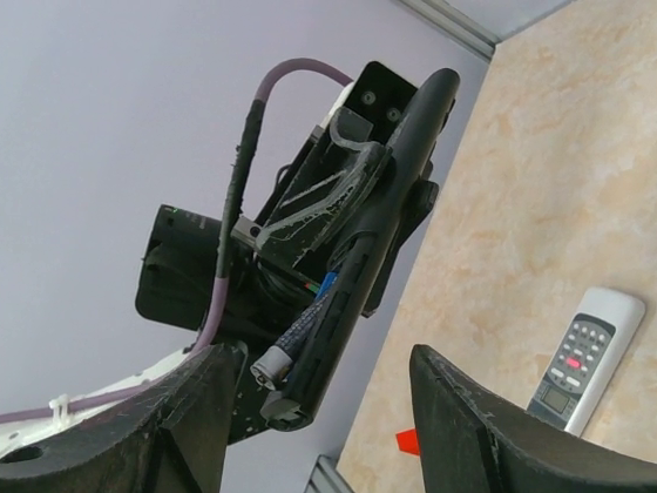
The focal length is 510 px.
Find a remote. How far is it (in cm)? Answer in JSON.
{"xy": [607, 319], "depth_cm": 40.7}
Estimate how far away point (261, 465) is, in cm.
78.6
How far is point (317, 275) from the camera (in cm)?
23.1
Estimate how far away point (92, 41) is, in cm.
65.9
